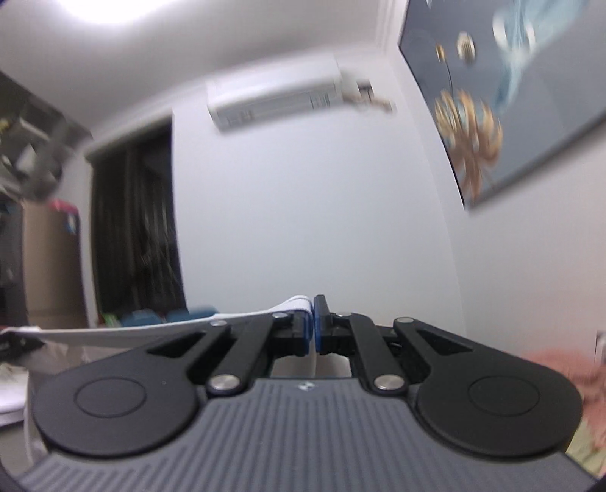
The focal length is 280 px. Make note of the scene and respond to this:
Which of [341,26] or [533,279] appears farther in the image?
[341,26]

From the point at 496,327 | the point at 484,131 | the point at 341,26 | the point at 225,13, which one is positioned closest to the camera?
the point at 484,131

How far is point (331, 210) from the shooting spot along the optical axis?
1547 millimetres

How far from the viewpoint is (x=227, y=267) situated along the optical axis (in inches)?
60.79

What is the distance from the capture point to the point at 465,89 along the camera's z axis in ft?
2.941

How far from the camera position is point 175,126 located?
1.715m

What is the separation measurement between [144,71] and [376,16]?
154.5cm

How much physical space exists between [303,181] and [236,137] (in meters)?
0.524

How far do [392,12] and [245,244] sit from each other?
1.662 metres

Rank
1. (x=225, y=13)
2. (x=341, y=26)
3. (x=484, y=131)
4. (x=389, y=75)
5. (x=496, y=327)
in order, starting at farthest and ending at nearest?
(x=389, y=75), (x=341, y=26), (x=225, y=13), (x=496, y=327), (x=484, y=131)

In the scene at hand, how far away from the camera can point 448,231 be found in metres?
1.461

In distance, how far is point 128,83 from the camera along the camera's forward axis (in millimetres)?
1438

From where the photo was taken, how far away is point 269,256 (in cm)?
153.2

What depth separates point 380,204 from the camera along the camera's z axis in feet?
5.020

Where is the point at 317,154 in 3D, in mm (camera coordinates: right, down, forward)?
(55, -459, 1608)

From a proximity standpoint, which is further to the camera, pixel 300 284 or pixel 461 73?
pixel 300 284

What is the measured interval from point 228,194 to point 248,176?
0.517 feet

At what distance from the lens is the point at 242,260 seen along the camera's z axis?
5.060 ft

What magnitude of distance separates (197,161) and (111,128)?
0.954m

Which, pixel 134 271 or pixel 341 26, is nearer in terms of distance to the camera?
pixel 341 26

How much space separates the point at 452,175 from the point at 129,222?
2.084 m

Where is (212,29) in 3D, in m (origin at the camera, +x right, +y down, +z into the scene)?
(-0.559, -1.200, 1.273)

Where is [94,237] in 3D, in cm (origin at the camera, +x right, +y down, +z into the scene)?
(-169.5, 3.7, 178.3)
